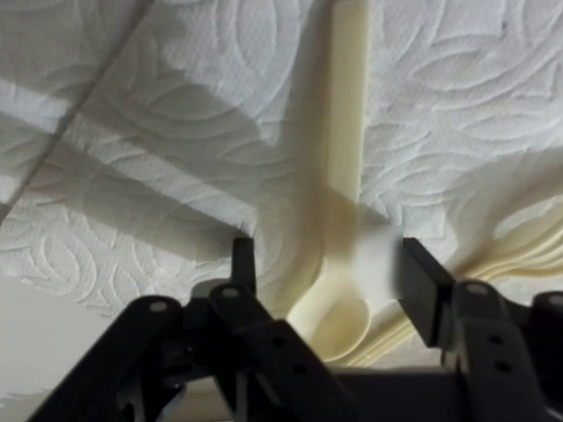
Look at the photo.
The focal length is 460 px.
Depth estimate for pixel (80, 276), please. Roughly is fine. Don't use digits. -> Six inches
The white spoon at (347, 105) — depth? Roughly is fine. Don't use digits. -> Five inches
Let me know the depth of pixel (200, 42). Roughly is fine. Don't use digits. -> Five inches
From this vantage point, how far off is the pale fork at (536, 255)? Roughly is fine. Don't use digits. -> Seven inches
